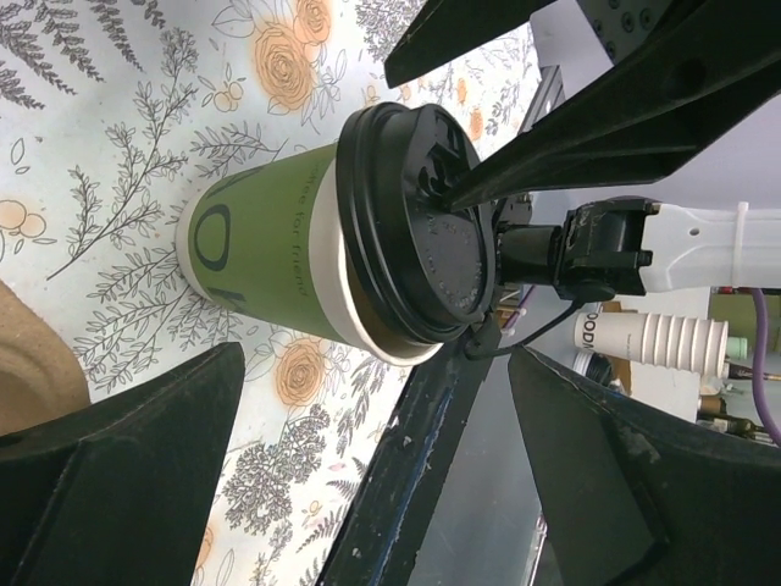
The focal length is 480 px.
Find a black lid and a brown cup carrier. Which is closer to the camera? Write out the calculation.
Black lid: pixel (424, 261), depth: about 13.9 cm
Brown cup carrier: pixel (42, 377), depth: about 11.4 cm
Compare the depths: 11.4 < 13.9
Answer: brown cup carrier
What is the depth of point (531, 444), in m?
0.128
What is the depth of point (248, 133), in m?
0.241
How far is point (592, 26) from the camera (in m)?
0.178
